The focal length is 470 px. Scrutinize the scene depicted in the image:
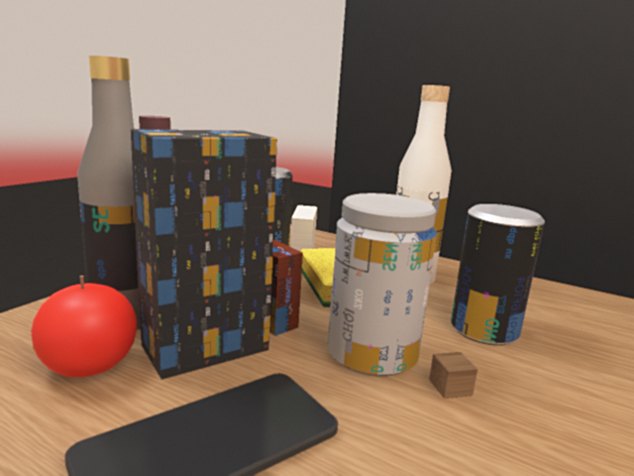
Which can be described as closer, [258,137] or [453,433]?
[453,433]

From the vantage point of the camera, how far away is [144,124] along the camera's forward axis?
1.496 ft

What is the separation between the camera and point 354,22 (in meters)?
0.910

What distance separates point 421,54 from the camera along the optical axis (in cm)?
86.2

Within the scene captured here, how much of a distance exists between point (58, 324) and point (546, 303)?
493 mm

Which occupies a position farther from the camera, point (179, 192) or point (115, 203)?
point (115, 203)

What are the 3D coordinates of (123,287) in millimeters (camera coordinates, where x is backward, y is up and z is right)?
(-408, -42, -168)

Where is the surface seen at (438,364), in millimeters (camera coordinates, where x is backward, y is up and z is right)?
(-363, -97, 94)

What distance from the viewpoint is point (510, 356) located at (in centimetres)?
42.3

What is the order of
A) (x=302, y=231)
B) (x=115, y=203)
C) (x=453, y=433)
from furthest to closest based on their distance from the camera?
(x=302, y=231) > (x=115, y=203) > (x=453, y=433)

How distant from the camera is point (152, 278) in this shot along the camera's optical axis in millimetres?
343

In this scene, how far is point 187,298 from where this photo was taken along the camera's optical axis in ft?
1.144

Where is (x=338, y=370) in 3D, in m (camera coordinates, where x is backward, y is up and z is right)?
(-0.384, -0.108, 0.017)

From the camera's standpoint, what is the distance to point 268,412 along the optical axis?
0.316m

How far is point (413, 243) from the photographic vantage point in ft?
1.126

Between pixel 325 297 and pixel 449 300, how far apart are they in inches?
5.80

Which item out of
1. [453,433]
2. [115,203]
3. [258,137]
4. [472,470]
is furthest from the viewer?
[115,203]

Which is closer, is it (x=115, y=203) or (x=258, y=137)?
(x=258, y=137)

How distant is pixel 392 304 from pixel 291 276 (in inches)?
4.21

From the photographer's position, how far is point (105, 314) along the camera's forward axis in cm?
33.4

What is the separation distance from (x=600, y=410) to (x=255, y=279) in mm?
282

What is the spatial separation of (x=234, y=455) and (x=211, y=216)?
0.159 meters

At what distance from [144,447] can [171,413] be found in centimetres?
3.3
